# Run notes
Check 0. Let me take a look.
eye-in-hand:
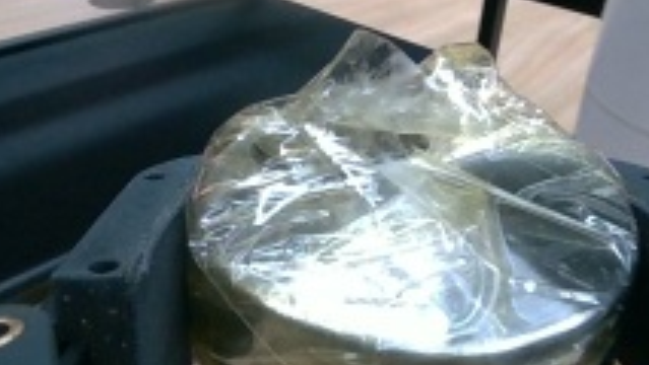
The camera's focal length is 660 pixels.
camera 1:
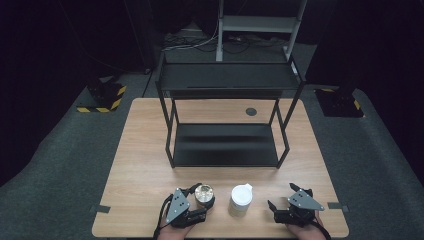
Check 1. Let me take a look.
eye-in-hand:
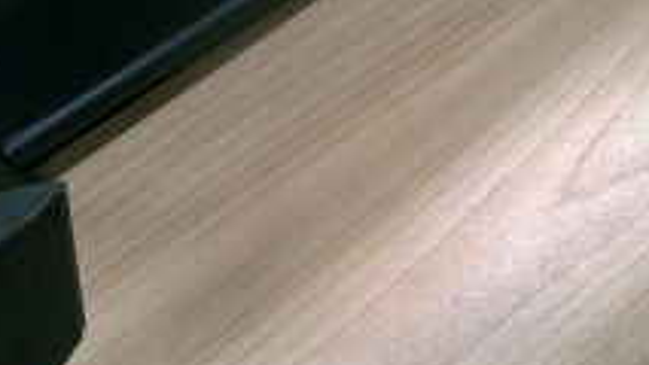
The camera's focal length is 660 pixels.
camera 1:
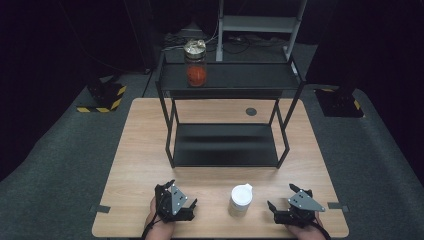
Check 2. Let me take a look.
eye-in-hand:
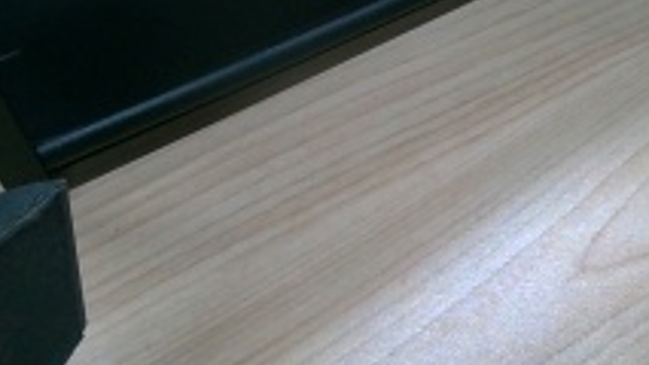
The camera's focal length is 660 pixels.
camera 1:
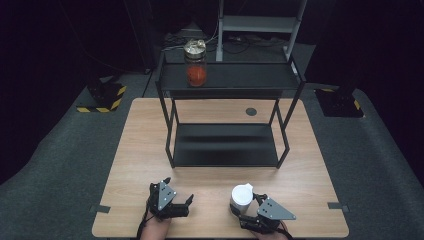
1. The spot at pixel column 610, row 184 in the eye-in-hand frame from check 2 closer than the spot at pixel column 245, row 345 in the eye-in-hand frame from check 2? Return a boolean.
false
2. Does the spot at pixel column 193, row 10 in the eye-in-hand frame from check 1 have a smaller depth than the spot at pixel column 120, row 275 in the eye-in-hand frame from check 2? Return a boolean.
false
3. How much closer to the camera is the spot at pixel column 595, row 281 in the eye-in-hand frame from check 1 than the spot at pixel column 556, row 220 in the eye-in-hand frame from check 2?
3.8 centimeters
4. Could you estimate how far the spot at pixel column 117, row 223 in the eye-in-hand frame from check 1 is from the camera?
~20.6 centimeters
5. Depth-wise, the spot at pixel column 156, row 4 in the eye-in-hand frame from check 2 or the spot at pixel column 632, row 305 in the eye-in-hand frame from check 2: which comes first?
the spot at pixel column 632, row 305 in the eye-in-hand frame from check 2
